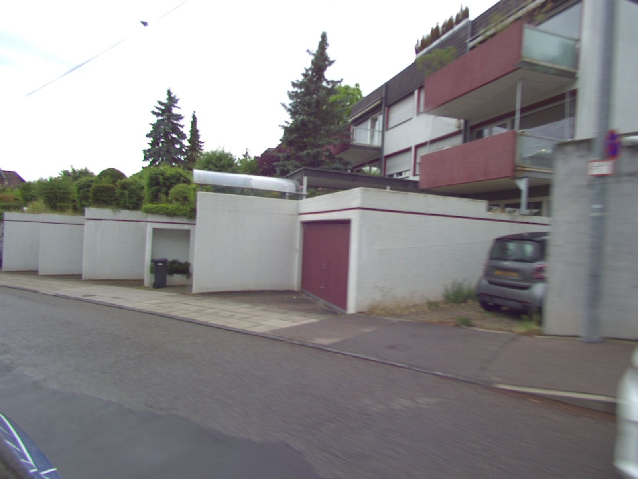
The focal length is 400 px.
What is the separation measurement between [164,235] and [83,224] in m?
6.86

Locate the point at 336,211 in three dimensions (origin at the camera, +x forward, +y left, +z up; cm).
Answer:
(949, -43, 64)

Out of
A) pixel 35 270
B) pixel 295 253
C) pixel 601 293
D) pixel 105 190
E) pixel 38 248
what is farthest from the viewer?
pixel 38 248

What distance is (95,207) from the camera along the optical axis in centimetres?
1596

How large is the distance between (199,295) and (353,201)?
4.79 m

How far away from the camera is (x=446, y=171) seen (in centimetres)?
1243

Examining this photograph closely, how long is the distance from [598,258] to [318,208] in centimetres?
671

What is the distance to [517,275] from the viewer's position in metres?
6.80

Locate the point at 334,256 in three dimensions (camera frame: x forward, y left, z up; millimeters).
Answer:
(9960, -400, -424)

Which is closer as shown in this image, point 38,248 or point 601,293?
point 601,293

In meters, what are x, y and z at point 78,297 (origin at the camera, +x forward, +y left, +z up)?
(10.54, 6.23, -1.45)

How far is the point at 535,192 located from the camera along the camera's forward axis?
11575 millimetres

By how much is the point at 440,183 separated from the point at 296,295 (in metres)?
5.90

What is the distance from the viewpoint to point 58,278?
15.2 metres

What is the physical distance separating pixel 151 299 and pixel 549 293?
8580mm

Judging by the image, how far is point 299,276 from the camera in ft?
40.4

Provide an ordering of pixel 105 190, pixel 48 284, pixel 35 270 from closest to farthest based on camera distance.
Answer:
pixel 48 284 → pixel 105 190 → pixel 35 270

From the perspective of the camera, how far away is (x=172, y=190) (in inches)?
563

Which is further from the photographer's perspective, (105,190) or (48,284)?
(105,190)

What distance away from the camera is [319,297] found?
10.6m

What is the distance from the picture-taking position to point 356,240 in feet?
27.6

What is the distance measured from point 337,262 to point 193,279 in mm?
6353

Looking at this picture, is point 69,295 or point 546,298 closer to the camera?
point 546,298
